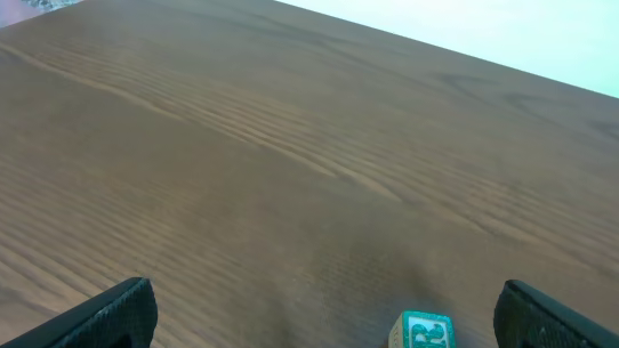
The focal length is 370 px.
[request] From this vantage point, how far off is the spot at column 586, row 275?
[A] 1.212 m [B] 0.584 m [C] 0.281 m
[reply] [C] 0.281 m
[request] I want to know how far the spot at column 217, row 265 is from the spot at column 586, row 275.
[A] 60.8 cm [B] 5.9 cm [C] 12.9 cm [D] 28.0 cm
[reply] [D] 28.0 cm
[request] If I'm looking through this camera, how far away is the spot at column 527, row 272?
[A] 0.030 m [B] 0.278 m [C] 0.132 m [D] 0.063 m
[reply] [B] 0.278 m
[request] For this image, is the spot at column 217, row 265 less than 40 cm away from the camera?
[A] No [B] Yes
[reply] [B] Yes
